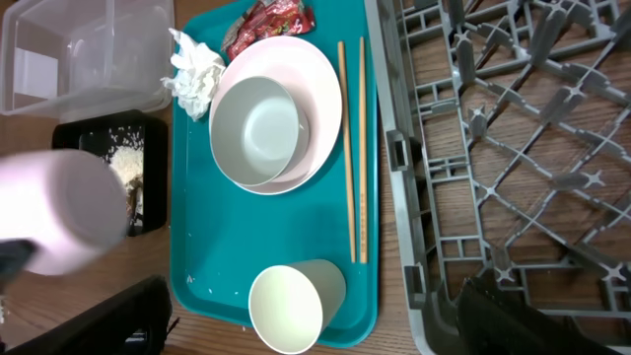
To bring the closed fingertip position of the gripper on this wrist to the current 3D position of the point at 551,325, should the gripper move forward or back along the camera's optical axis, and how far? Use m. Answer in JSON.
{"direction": "back", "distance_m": 0.031}

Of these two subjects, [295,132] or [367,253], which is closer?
[367,253]

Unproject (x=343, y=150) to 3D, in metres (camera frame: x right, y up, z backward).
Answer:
(0.034, 0.028, -0.351)

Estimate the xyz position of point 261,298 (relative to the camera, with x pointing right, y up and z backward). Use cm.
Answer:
(-4.8, -11.5, -29.9)

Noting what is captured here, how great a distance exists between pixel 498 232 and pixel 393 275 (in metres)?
0.105

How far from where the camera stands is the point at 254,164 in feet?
1.287

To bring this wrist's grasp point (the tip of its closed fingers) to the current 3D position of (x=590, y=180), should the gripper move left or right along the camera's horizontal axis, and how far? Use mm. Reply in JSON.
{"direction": "right", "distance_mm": 157}

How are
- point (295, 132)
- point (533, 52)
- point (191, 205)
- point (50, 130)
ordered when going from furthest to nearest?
point (50, 130), point (191, 205), point (295, 132), point (533, 52)

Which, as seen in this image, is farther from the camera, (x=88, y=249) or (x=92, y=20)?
(x=92, y=20)

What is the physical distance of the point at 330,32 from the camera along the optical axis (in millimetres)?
364

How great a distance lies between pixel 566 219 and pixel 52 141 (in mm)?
753

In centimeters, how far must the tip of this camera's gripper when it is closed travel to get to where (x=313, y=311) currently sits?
20.3

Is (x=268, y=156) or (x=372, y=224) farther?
(x=268, y=156)

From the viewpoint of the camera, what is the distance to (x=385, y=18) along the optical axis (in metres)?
0.256

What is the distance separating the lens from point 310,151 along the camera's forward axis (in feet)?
1.182

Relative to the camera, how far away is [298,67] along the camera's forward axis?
0.368 meters

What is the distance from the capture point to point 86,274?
58.2cm

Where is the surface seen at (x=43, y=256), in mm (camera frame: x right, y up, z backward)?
(-222, -67, -261)

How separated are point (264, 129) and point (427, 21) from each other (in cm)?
21.1

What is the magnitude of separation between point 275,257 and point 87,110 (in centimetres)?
42.3

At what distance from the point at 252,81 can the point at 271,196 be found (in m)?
0.137

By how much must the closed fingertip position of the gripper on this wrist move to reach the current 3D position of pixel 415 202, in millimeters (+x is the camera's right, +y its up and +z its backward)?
(78, 15, -148)

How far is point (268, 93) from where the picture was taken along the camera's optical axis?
0.371 meters

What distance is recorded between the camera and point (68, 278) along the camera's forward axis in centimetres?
61.1

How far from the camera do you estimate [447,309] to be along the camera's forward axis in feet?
0.876

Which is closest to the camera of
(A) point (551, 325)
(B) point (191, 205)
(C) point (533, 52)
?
(A) point (551, 325)

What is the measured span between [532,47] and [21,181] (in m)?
0.417
